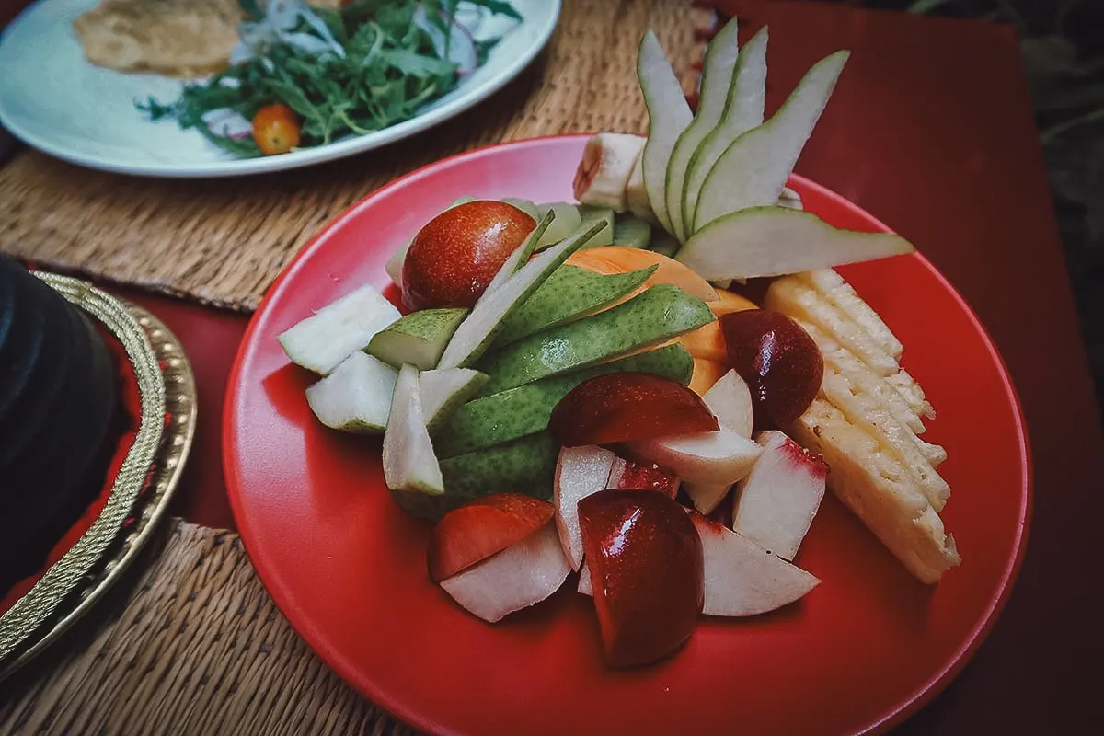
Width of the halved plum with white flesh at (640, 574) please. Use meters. My estimate is 0.031 m.
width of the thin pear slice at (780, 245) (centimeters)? My estimate is 2.4 cm.
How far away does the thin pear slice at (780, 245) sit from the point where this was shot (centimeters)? Estimated at 32.6 cm.
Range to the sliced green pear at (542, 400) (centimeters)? That's 29.2 cm.
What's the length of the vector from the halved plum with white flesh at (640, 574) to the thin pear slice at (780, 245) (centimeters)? About 13.2 cm, straight-line.
